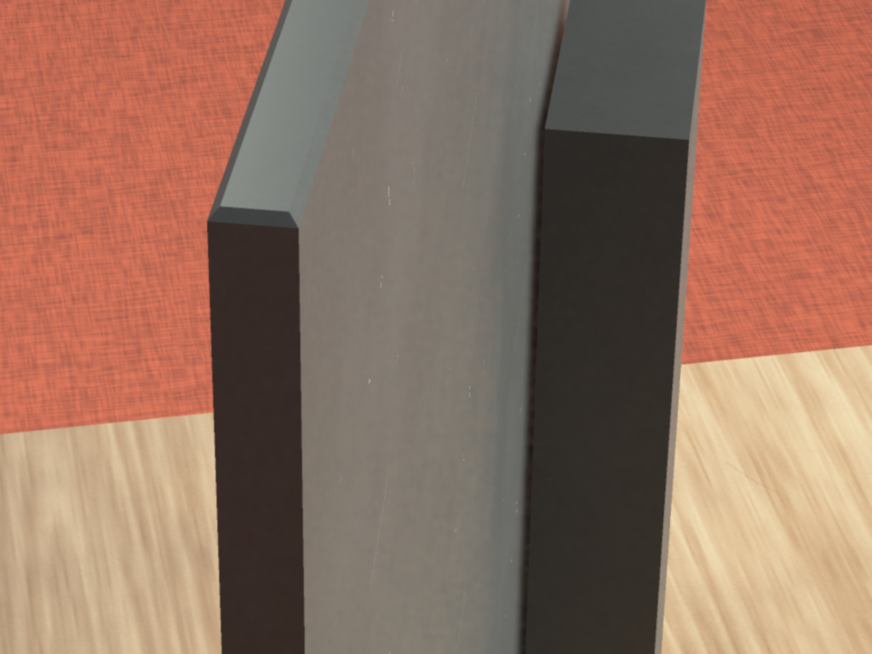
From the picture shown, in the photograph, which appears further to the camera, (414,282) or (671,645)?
(671,645)

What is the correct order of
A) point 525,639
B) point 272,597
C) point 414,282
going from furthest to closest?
point 525,639
point 414,282
point 272,597

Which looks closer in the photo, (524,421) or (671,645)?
(524,421)

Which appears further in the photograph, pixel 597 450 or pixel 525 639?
pixel 525 639

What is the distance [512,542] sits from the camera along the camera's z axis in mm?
564

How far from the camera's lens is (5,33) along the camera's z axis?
242.0 centimetres

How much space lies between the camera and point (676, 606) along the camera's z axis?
0.873m

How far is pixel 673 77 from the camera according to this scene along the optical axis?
554 mm

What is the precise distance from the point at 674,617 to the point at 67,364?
1.222 m

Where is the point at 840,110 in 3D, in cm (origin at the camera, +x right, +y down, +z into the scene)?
(30.3, -16.3, 233.8)

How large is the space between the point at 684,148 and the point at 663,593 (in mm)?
137

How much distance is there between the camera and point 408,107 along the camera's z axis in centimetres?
34.1

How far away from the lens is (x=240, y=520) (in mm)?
285

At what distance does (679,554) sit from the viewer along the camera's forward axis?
2.927ft

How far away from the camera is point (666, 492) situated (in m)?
0.585

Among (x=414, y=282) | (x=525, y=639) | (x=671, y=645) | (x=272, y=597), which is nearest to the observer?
(x=272, y=597)

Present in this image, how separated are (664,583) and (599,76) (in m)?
0.134

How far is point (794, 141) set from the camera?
229.8cm

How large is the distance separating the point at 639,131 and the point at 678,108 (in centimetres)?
1.1

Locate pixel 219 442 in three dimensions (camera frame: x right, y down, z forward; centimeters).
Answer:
(-2.0, 1.0, 28.0)

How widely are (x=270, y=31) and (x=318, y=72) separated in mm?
2155

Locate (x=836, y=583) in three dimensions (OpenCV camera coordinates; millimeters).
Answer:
(113, 73, 882)

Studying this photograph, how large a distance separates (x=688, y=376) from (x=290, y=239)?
70.5cm
